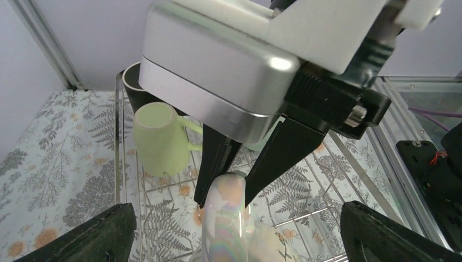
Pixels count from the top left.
- Looking at a transparency of this image from its reverse side, is the black mug @ (132, 85) to the right or left?
- right
- If a gradient fades the image to black at its top edge, which of the black mug @ (132, 85) or the pale green mug @ (159, 137) would be dimmed more?
- the black mug
- If they were matching objects, which would take up fewer pixels in this wrist-camera shot, the handle @ (228, 213) or the black mug @ (132, 85)?
- the black mug
- Reading the picture downward from its upper edge, which comes last, the handle @ (228, 213) or the pale green mug @ (159, 137)?
- the handle
- Measured horizontally, which side edge of the photo is a shorter distance from the black mug @ (132, 85): left or right?
- left
